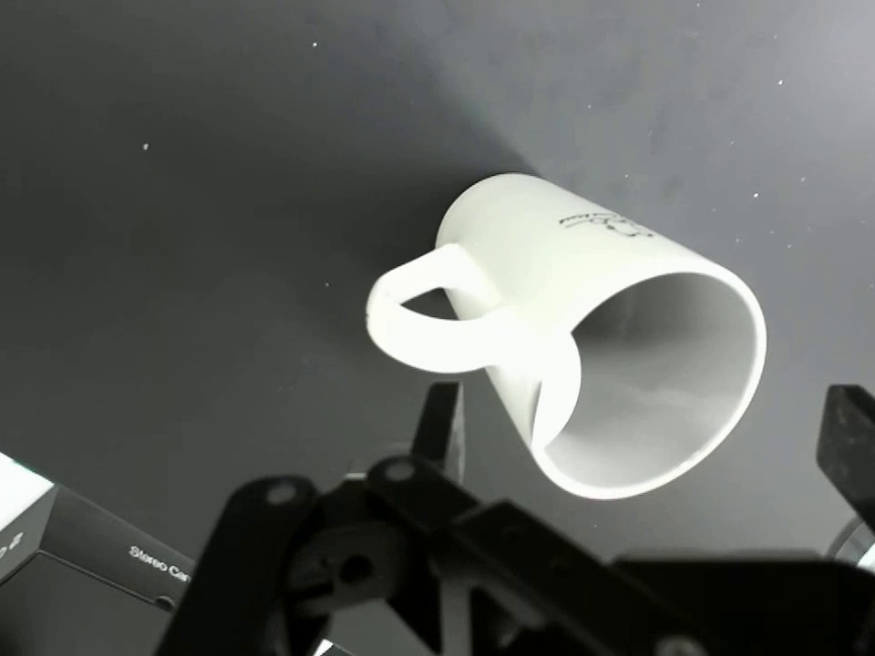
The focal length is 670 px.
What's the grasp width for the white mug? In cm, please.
7.2 cm
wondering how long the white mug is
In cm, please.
14.2 cm
